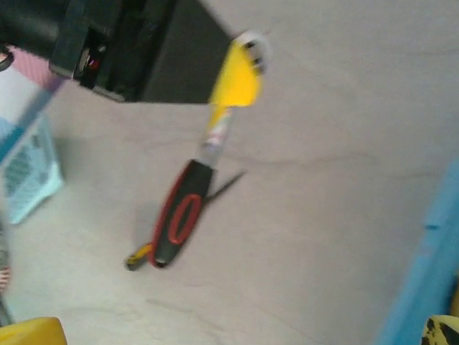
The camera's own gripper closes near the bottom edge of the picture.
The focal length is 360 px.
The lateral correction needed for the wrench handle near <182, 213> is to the left.
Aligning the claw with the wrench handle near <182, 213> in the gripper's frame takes 33 mm left and 25 mm down.
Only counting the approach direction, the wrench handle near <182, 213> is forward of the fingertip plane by 113 mm.
